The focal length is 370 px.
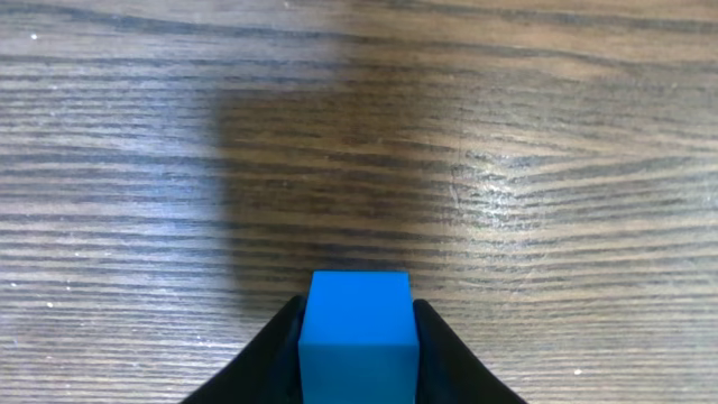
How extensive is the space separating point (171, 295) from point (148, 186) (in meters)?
0.03

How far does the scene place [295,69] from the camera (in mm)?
80

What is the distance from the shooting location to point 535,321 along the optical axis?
0.350 ft

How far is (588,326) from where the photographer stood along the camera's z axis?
107 mm

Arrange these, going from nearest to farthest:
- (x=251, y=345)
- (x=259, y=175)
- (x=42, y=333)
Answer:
(x=251, y=345) < (x=259, y=175) < (x=42, y=333)

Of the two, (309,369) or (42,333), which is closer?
(309,369)

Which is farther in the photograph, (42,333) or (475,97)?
(42,333)

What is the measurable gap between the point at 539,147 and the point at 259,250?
7.5cm

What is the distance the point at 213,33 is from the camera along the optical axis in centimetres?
7.7

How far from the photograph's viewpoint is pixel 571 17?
3.00 inches

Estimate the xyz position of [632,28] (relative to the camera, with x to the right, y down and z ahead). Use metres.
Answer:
(0.058, -0.038, 0.077)

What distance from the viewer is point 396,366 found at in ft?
0.25

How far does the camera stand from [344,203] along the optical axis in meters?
0.09

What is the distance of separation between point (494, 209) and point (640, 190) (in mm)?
36

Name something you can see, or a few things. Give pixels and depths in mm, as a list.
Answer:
- blue cube (358, 336): 78 mm

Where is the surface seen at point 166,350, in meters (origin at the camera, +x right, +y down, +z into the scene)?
(-0.059, 0.045, 0.112)

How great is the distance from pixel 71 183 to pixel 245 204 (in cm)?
4.4

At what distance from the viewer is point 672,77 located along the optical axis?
0.08m
